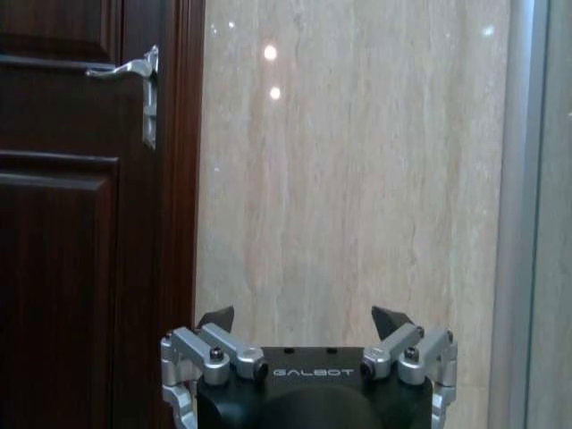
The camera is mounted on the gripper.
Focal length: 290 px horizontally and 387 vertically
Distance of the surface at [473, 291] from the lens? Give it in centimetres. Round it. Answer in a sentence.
The depth of the surface at [473, 291] is 48 cm.
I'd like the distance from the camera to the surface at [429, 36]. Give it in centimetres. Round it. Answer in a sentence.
The estimated depth of the surface at [429, 36] from the camera is 47 cm.
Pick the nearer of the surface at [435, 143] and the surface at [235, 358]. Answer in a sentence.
Of the surface at [435, 143] and the surface at [235, 358], the lower depth value goes to the surface at [235, 358].
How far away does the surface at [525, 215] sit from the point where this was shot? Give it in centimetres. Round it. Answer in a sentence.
The camera is separated from the surface at [525, 215] by 44 cm.
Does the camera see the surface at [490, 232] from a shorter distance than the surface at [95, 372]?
Yep
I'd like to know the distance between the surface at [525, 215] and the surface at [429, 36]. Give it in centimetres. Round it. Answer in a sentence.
The real-world distance between the surface at [525, 215] and the surface at [429, 36] is approximately 26 cm.
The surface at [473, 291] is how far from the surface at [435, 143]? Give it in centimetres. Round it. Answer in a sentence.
The actual distance between the surface at [435, 143] and the surface at [473, 291] is close to 19 cm.
